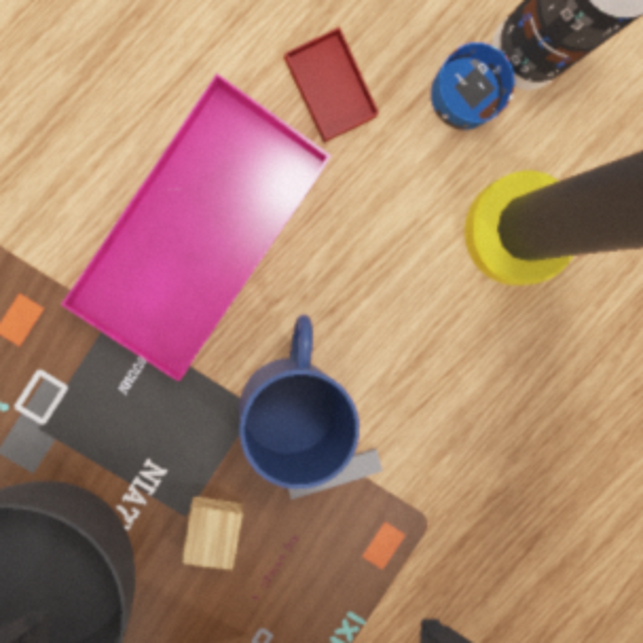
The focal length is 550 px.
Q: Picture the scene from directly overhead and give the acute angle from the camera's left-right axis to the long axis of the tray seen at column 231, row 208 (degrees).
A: 56 degrees
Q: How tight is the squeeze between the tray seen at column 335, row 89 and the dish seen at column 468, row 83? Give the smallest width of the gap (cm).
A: 5 cm
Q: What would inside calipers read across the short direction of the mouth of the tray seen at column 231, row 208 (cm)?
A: 10 cm
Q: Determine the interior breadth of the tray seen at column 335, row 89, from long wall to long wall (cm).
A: 4 cm
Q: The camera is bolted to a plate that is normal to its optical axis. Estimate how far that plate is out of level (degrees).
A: 9 degrees
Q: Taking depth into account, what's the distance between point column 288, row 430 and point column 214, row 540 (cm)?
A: 10 cm
